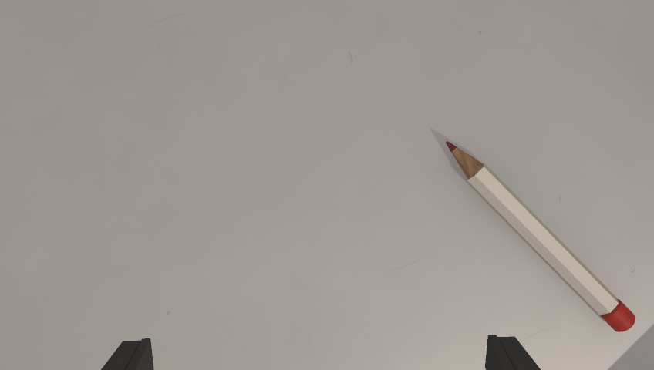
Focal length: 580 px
wrist camera: gripper needs up or down to point at the spot at pixel (x=11, y=98)? up
can u tell if the pencil is left or right of gripper right
Does the direction the gripper faces take it within 4 cm of the spot at pixel (x=490, y=77)? (Y/N) N
